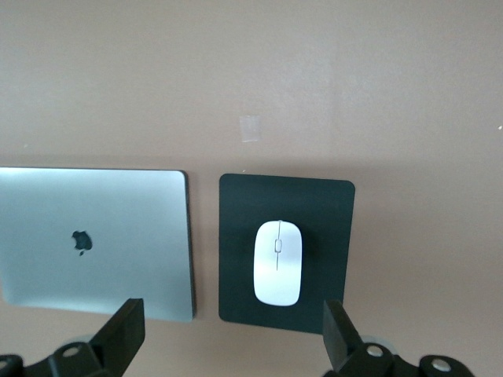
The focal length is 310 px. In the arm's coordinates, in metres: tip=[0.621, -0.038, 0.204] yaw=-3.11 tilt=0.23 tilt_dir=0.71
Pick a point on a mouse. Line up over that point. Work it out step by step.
Mouse: at (277, 263)
Going straight down, the gripper lands at: (277, 201)
Error right in the image ≈ 0.002 m
Error up in the image ≈ -0.070 m
Image right, in the arm's axes = (cos(yaw), sin(yaw)) = (cos(-3.11), sin(-3.11)) = (-1.000, -0.032)
Image up, in the arm's axes = (-sin(yaw), cos(yaw)) = (0.032, -1.000)
Move = error right × image right + error up × image up = 0.002 × (-1.000, -0.032) + (-0.070) × (0.032, -1.000) = (-0.004, 0.070) m
Target = tip + move = (0.621, -0.038) + (-0.004, 0.070) = (0.617, 0.032) m
Distance to move = √((-0.004)² + 0.070²) = 0.070 m
Lined up to begin with (within 0.02 m)? 0.070 ≥ 0.02, so no
